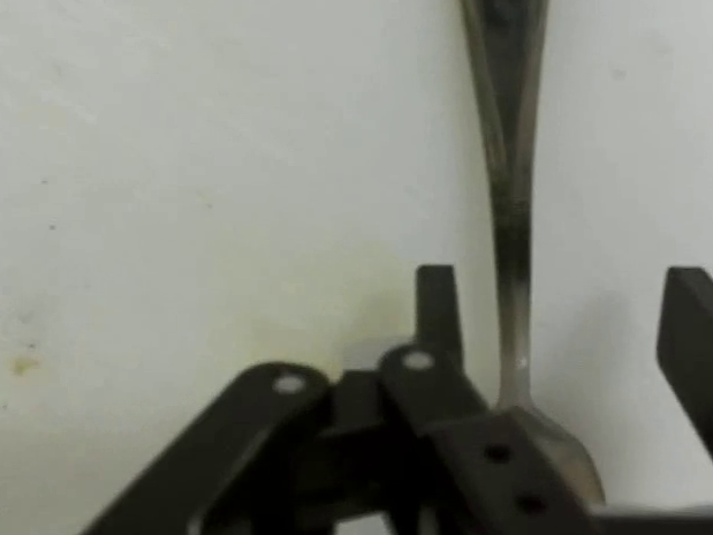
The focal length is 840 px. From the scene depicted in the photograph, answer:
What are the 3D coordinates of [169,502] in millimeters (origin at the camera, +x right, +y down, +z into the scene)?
(-21, 26, 97)

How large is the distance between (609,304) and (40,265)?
0.125 m

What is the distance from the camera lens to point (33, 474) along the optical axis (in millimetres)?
210

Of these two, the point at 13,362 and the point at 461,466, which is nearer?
the point at 461,466

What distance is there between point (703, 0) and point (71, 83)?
12.6 centimetres

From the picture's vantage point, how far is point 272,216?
0.180 metres

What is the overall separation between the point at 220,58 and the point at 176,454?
0.091 metres

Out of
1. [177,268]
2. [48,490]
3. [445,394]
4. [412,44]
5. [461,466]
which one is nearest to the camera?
[461,466]

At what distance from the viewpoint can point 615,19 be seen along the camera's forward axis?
0.528 feet

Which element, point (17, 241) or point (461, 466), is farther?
point (17, 241)

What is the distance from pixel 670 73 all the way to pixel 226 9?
0.089 meters

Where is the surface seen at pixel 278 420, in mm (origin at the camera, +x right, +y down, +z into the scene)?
(-10, 20, 111)

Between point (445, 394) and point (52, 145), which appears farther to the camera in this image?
point (52, 145)

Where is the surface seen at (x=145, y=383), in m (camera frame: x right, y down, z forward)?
(-0.048, 0.026, 0.198)

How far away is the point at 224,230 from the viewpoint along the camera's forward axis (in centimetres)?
18.2

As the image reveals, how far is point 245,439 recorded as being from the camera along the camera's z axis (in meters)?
0.107

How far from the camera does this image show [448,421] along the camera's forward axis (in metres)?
0.106

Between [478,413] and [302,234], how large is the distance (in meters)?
0.079

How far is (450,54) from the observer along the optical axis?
165 mm

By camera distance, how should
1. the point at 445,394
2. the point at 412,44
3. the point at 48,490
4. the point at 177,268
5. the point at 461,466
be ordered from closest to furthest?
the point at 461,466
the point at 445,394
the point at 412,44
the point at 177,268
the point at 48,490

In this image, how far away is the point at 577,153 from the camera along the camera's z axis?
0.562 feet

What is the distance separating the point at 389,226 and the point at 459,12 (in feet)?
0.153

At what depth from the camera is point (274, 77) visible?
0.555ft
